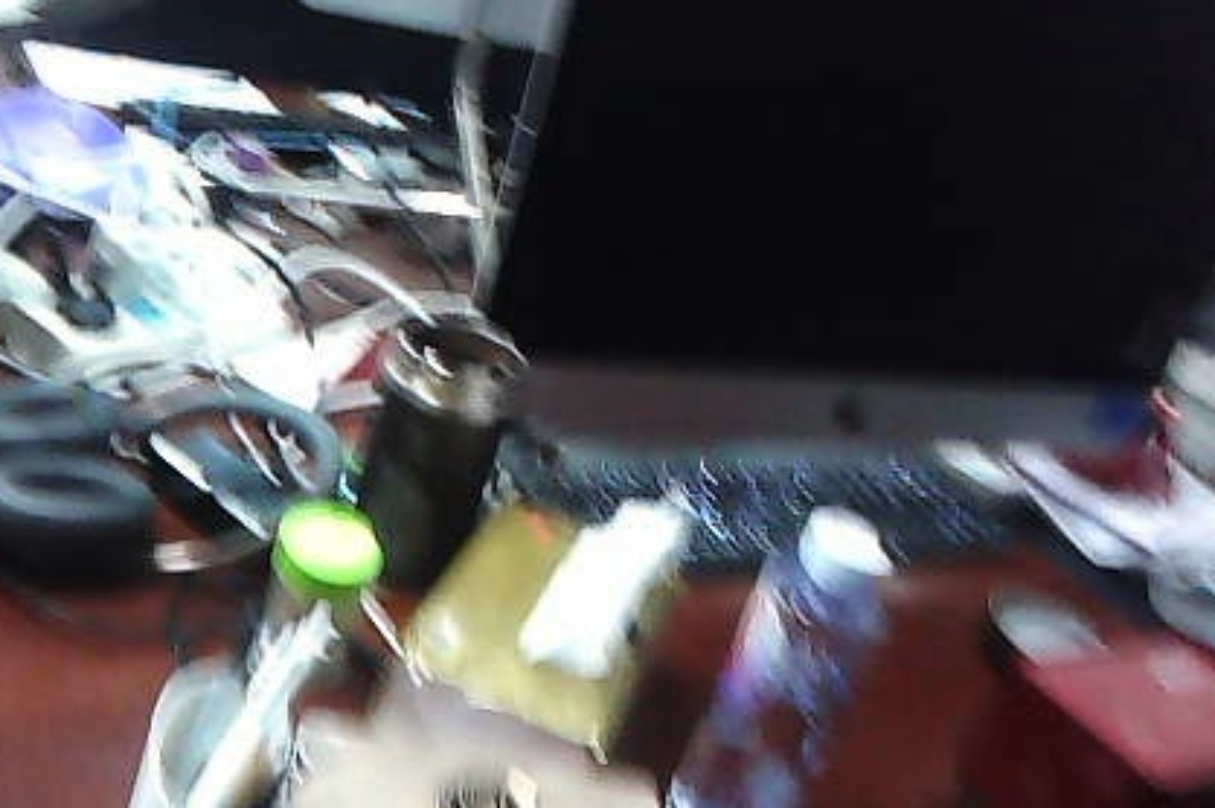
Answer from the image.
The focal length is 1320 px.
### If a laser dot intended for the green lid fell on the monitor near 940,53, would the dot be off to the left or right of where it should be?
Right.

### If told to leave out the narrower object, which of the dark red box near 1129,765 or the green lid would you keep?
The dark red box.

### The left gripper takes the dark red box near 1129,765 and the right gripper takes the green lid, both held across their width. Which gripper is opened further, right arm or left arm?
Left arm.

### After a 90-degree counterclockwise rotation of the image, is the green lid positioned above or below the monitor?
Below.

